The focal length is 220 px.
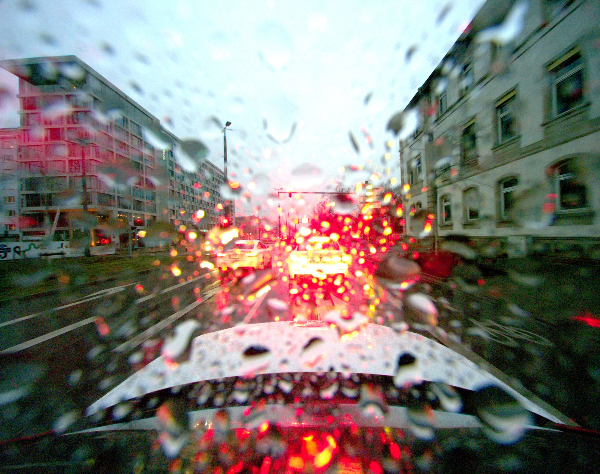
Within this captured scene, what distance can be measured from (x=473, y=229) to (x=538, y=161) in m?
4.65

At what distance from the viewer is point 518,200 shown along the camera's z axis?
9.82 metres

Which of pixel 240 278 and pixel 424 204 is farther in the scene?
pixel 424 204

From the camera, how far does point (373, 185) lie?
771 inches

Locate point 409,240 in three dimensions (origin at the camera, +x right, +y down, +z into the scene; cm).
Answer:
(980, 45, 2086)

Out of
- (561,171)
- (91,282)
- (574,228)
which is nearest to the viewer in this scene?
(91,282)

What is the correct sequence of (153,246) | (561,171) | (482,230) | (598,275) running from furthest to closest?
(153,246), (482,230), (561,171), (598,275)

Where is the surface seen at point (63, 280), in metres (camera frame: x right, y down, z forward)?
(-9.04, 1.65, 8.44)

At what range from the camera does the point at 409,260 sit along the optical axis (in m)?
9.92

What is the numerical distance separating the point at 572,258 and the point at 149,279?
1543 centimetres

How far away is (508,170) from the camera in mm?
10579

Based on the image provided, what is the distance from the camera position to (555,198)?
879cm

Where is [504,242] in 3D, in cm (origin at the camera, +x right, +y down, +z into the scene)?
(987, 33, 1108)

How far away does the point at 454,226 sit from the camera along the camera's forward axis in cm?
1472

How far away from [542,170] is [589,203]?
7.04 ft

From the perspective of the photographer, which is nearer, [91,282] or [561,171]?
[91,282]

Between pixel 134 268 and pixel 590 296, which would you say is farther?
pixel 134 268

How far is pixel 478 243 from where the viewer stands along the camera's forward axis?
499 inches

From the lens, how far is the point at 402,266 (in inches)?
388

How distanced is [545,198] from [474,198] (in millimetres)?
4157

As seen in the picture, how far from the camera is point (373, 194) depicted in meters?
19.6

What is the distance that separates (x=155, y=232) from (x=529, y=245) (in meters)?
70.9

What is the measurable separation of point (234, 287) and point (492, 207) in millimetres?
13225
